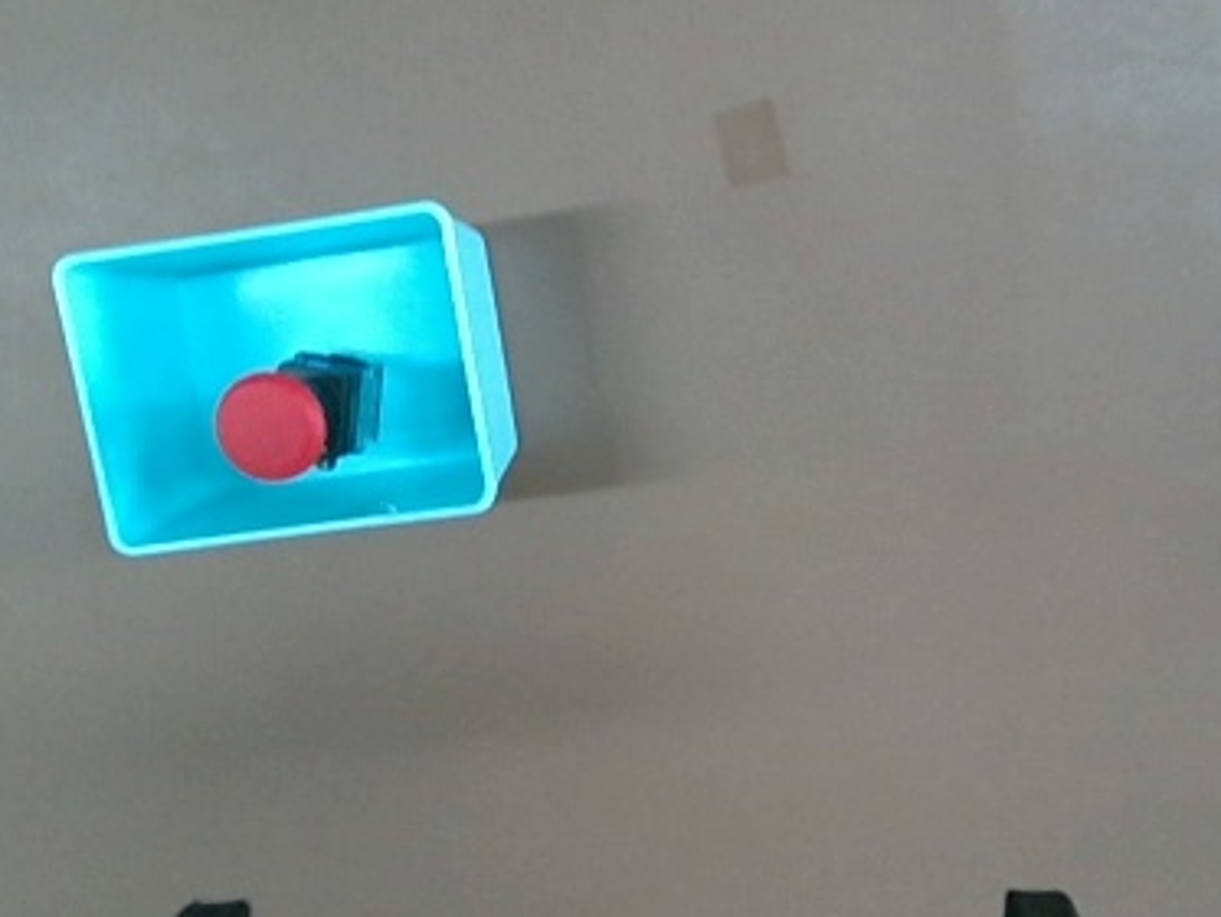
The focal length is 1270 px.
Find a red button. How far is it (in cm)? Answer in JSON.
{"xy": [273, 424], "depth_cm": 43.5}
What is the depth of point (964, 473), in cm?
50.3
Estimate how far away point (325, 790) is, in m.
0.544
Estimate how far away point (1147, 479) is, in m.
0.499
